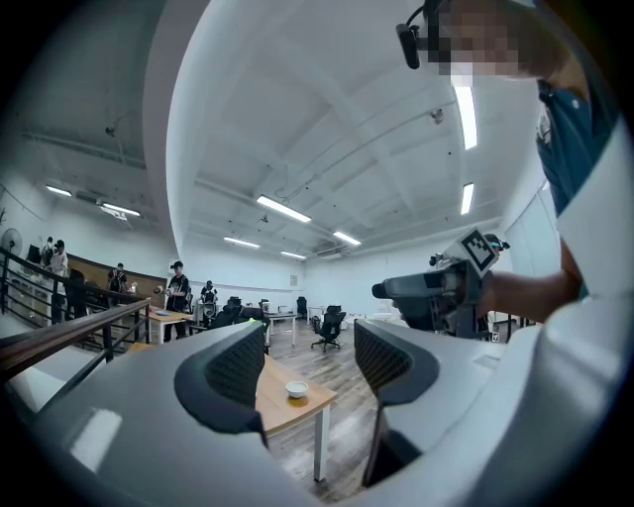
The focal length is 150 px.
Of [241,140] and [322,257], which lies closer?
[241,140]

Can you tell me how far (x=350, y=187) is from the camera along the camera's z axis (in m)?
3.45

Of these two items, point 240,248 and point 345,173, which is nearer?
point 345,173

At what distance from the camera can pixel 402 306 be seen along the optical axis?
0.20 metres

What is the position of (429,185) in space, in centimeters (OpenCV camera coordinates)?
(304.4, -172.2, 315.3)

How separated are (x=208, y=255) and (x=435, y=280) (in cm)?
635.3

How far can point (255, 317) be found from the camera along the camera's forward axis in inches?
80.99

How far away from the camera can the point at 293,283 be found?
7.20m

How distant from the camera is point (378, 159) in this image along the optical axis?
263.4 centimetres

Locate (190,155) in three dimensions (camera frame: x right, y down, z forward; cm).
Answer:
(-166.1, -129.0, 146.5)

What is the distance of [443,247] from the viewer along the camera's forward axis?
3946 mm

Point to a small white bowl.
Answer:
(295, 389)

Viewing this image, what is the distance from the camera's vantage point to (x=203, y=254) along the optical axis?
4843 millimetres

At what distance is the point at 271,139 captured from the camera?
220.1cm

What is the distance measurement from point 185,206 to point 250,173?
160.9 centimetres

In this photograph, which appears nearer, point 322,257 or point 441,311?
point 441,311

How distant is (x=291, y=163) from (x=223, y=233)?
3.94m

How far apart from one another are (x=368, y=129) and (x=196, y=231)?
19.149ft
